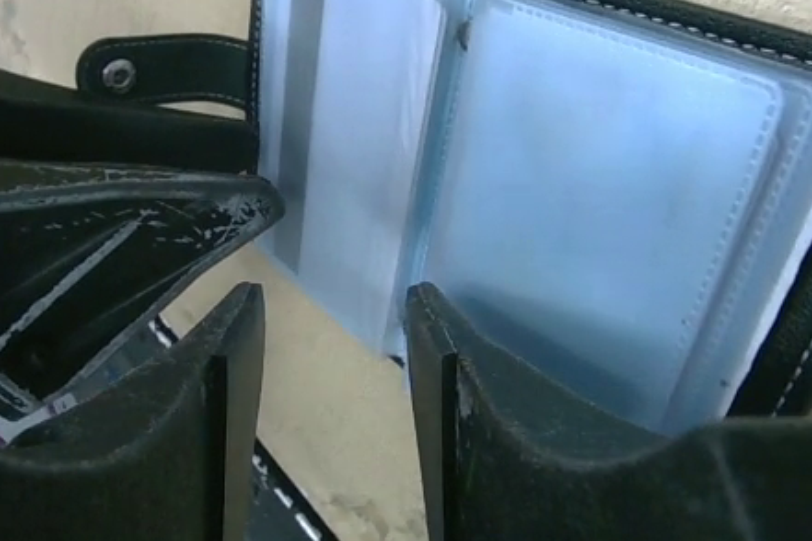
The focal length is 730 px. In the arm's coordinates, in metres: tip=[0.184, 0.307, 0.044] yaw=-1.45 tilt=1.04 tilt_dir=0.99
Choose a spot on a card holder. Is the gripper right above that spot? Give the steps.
Card holder: at (612, 177)
Going straight down, the gripper lands at: (419, 269)
Gap right in the picture ≈ 0.047 m
Gap up in the picture ≈ 0.032 m
Picture right, in the arm's axes = (cos(yaw), sin(yaw)) = (cos(-1.45), sin(-1.45)) = (0.121, -0.993)
Picture up, in the arm's axes = (-sin(yaw), cos(yaw)) = (0.993, 0.121)
Move = gap right · picture right + gap up · picture up = 0.047 · (0.121, -0.993) + 0.032 · (0.993, 0.121) = (0.037, -0.043) m
Target = tip + move = (0.184, 0.307) + (0.037, -0.043) = (0.221, 0.264) m
Distance to move = √(0.037² + (-0.043)²) = 0.057 m
Lined up (within 0.02 m)? 0.057 ≥ 0.02, so no
